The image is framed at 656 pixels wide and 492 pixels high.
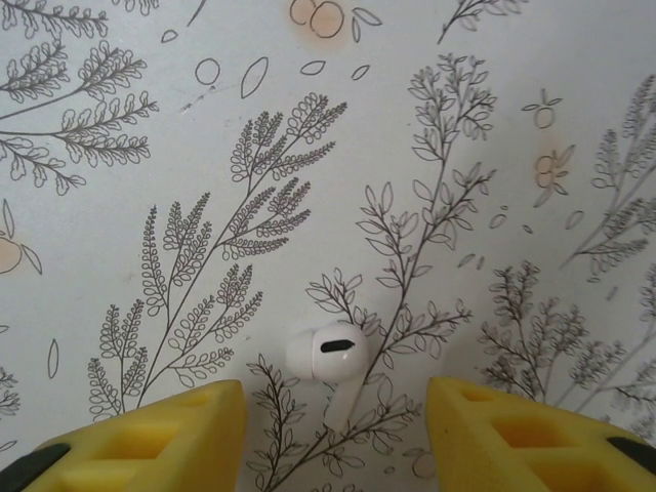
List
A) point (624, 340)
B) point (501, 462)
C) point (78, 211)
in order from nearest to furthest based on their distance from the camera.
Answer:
1. point (501, 462)
2. point (78, 211)
3. point (624, 340)

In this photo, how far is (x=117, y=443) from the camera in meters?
0.068

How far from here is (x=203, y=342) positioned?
0.109m

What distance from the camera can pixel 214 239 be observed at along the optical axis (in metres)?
0.105

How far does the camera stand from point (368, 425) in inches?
4.69

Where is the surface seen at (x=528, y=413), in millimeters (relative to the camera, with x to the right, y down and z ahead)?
(36, 30, 72)

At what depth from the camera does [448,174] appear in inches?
4.30

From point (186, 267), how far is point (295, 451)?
6.3 cm

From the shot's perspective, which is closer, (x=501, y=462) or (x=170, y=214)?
(x=501, y=462)

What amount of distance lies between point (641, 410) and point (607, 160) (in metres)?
0.083

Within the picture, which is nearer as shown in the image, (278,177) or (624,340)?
(278,177)

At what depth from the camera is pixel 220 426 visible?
77 mm

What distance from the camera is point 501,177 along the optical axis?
0.364 feet

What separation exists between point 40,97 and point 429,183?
0.100 meters

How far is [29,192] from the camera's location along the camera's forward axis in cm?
9.8

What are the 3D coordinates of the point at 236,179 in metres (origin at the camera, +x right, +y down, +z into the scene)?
(-0.024, -0.017, 0.103)

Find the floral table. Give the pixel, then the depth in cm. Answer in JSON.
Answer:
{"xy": [154, 154], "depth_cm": 10.0}

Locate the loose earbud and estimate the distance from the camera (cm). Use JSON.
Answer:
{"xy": [328, 355], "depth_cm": 10.9}

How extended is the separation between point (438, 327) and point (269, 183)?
0.063 meters
